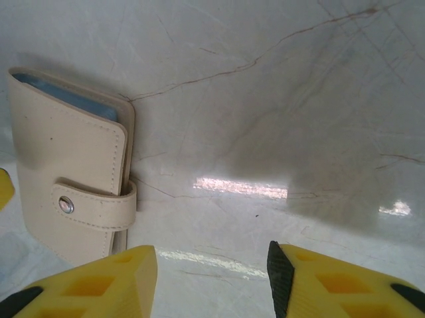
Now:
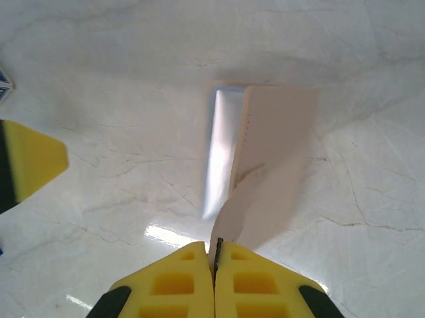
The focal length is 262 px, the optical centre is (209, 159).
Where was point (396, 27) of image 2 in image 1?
out of view
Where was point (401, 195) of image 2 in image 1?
out of view
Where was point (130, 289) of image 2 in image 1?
on the gripper
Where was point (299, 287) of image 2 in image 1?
on the gripper
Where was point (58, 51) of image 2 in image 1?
out of view
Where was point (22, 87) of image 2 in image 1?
out of view
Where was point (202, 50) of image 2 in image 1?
out of view
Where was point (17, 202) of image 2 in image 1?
moved
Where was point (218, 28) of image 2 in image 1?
out of view
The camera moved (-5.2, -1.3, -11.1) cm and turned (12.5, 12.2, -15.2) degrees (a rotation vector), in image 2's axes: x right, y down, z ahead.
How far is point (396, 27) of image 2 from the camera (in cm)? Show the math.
In image 1: out of view, so can't triangulate
Estimated depth: about 18.1 cm
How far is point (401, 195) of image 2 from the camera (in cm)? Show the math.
In image 1: out of view, so can't triangulate
Estimated depth: about 18.8 cm
